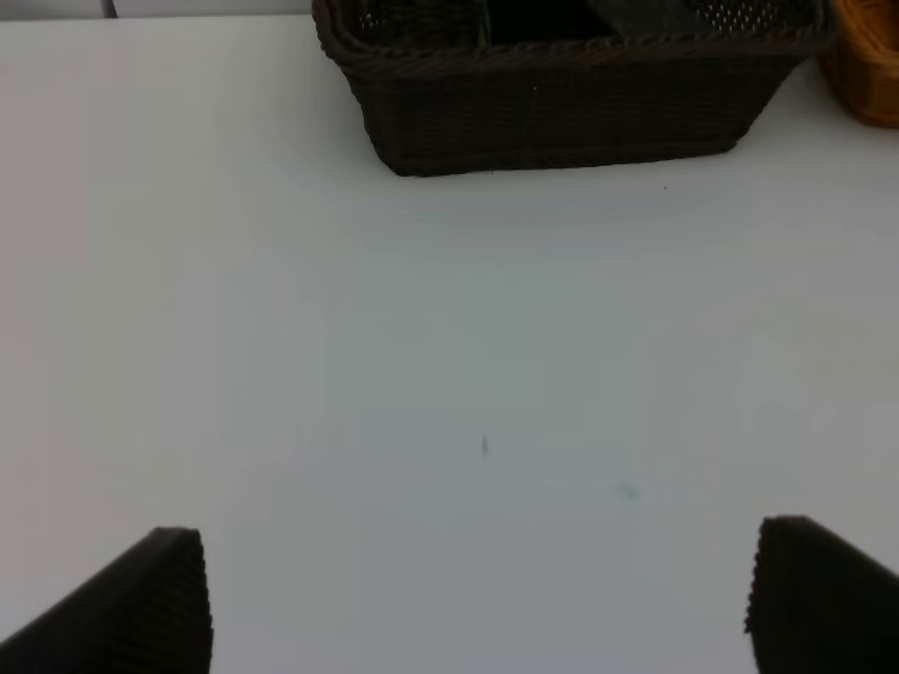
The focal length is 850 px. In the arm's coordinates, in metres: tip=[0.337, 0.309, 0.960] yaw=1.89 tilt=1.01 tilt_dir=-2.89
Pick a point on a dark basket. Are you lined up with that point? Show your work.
Dark basket: pixel (447, 108)
Where the gripper would land, going straight down: below the picture
Error right in the picture ≈ 0.016 m
Error up in the picture ≈ 0.335 m
Picture right, in the arm's axes = (cos(yaw), sin(yaw)) = (cos(1.89), sin(1.89)) = (-0.314, 0.949)
Picture up, in the arm's axes = (-sin(yaw), cos(yaw)) = (-0.949, -0.314)
Move = error right × picture right + error up × picture up = 0.016 × (-0.314, 0.949) + 0.335 × (-0.949, -0.314) = (-0.323, -0.090) m
Goal = tip + move = (0.337, 0.309) + (-0.323, -0.090) = (0.014, 0.219) m
Length of the move = √((-0.323)² + (-0.090)²) = 0.335 m
Lined up (within 0.02 m)? 0.335 ≥ 0.02, so no
